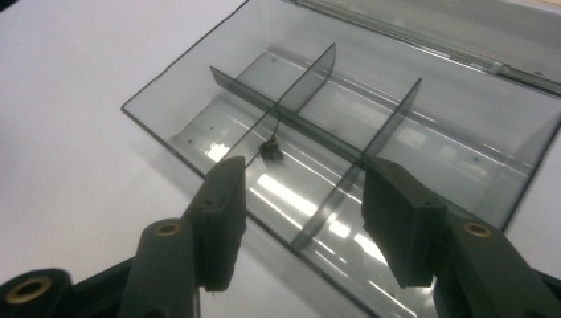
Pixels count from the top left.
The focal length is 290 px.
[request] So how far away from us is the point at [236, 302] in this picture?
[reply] 14.6cm
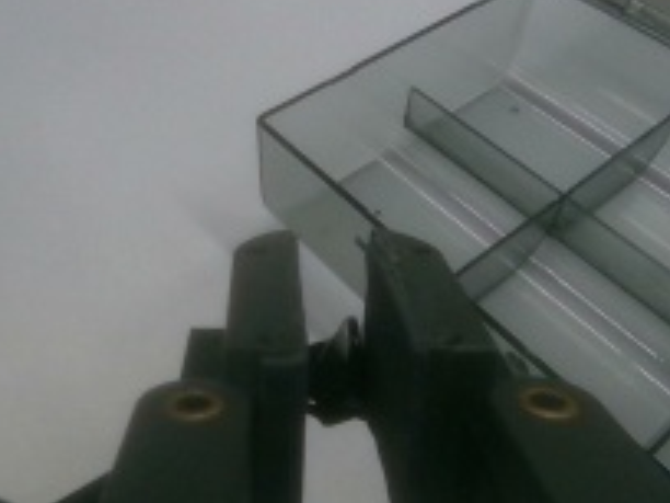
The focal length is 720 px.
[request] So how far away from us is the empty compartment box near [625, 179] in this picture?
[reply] 23.4cm
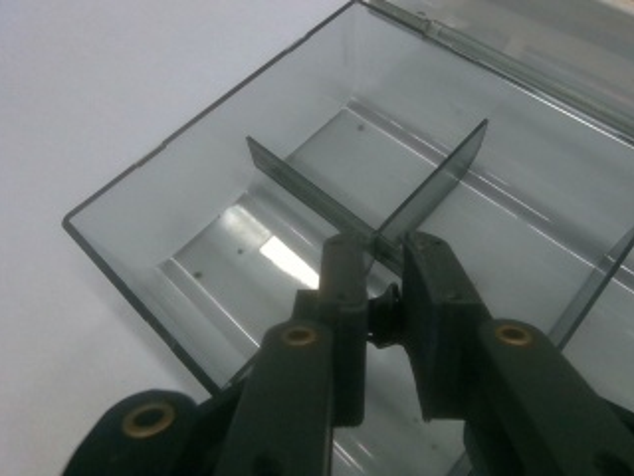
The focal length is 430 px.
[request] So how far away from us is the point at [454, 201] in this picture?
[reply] 15.8cm
